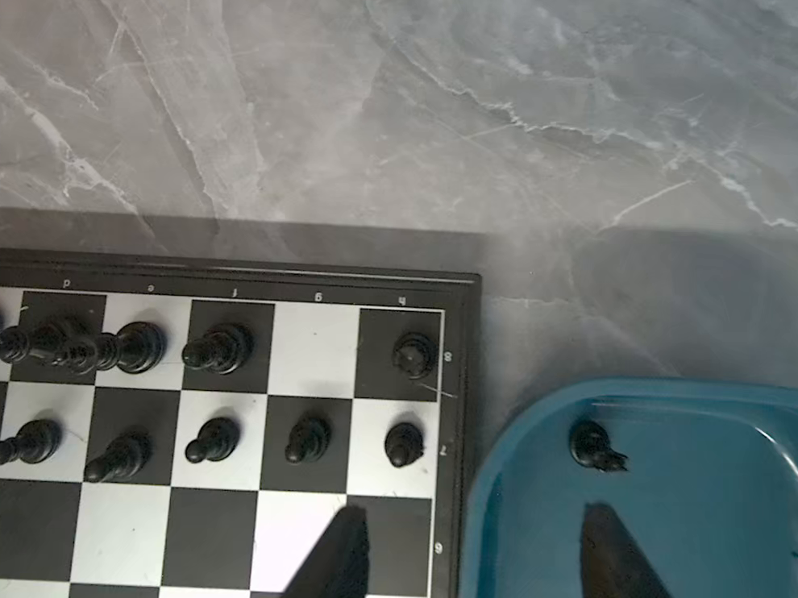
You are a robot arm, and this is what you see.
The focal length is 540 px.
Would shifting the gripper to the left, as the camera sees it, shrink its sideways misalignment with the black chessman seen at column 31, row 444? Format: JSON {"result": "yes"}
Would the black chessman seen at column 31, row 444 appear on the left or right if this photo were shown unmirrored? Format: JSON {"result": "left"}
